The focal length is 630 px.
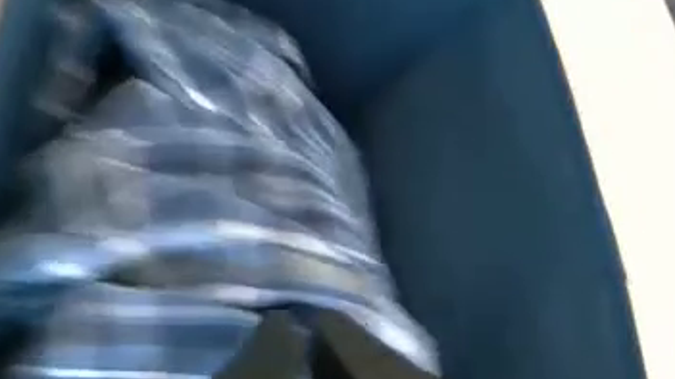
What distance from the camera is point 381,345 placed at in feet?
0.28

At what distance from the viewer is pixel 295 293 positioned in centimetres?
19.2

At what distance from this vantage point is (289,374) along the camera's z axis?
0.07 metres

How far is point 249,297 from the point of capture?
0.18m

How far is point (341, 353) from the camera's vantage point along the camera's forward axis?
0.286 feet

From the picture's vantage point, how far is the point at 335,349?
0.09m
